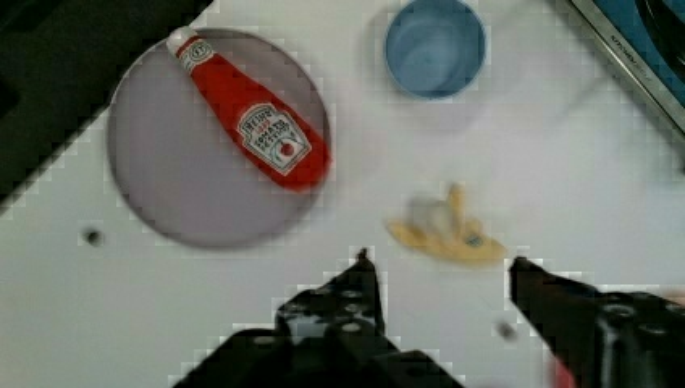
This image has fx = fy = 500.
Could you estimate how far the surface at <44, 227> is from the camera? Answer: 0.582 m
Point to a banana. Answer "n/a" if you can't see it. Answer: <448, 240>
